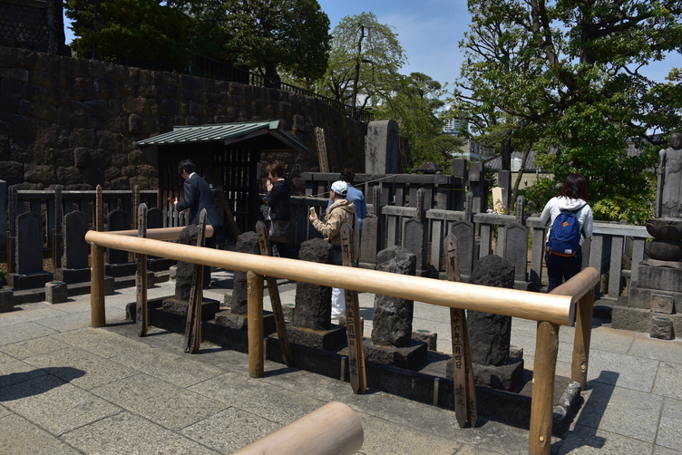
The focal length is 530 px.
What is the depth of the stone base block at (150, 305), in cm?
521.5
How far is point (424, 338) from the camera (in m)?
4.316
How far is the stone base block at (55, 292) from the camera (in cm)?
615.2
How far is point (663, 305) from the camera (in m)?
5.553
